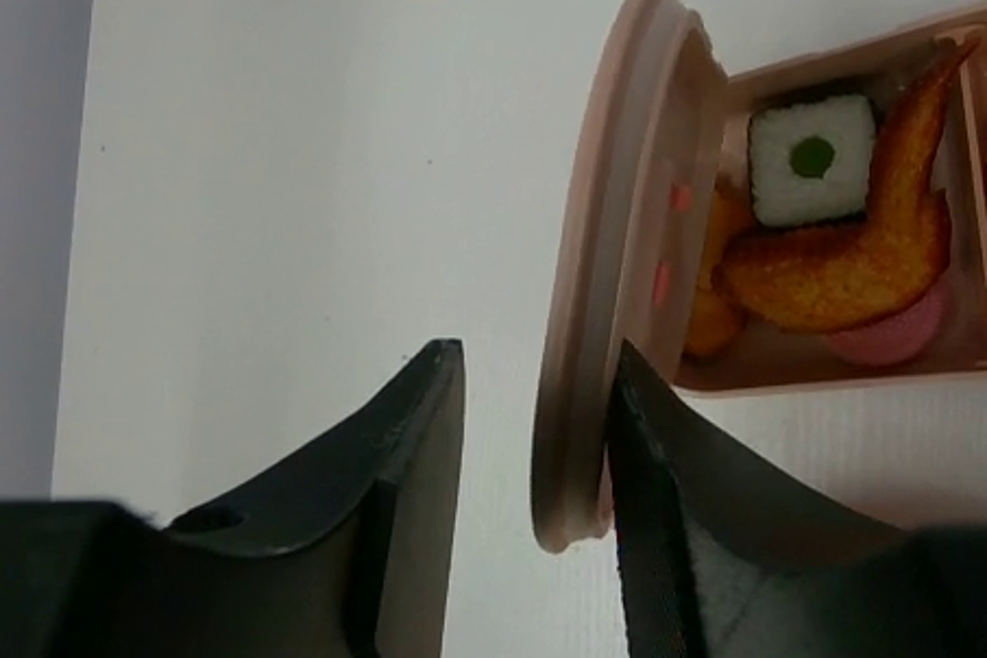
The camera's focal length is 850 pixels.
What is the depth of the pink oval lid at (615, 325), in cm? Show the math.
Real span ≈ 8.6 cm
Opposite edges: (576, 539), (675, 2)
Apparent span = √((675 − 576)² + (539 − 2)²) = 546 px
Depth = focal length × real span / apparent span = 850 × 8.6 / 546 = 13.4 cm
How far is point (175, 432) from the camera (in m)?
0.512
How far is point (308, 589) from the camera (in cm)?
5.2
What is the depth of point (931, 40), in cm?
24.9
